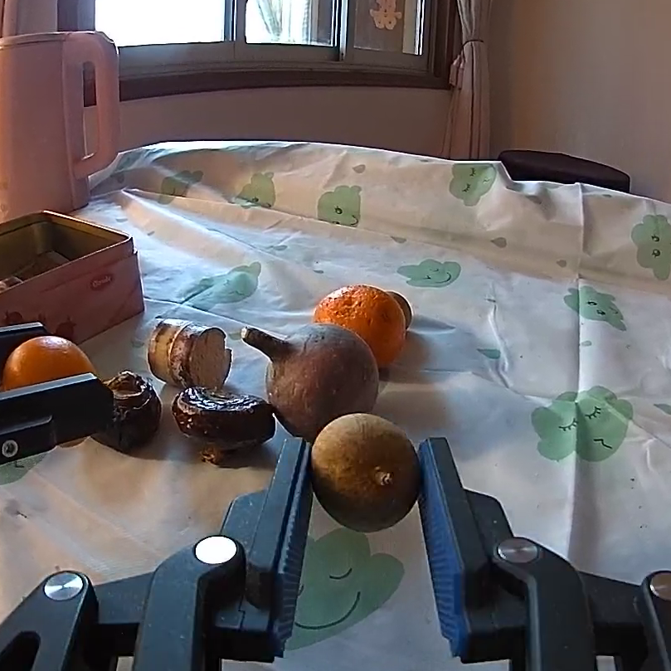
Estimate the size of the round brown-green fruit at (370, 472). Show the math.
Actual span ≈ 2.3 cm
Endpoints: (313, 476), (420, 469)
Span in pixels = √((420 - 313)² + (476 - 469)²) = 107 px
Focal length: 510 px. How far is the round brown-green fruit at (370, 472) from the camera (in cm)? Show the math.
Depth = focal length × actual span / span in pixels = 510 × 2.3 / 107 = 11.0 cm
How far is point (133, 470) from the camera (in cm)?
18.4
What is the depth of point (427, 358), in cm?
26.9
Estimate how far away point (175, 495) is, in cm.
17.6
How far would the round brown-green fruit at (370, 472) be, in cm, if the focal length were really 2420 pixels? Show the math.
Depth = focal length × actual span / span in pixels = 2420 × 2.3 / 107 = 52.0 cm
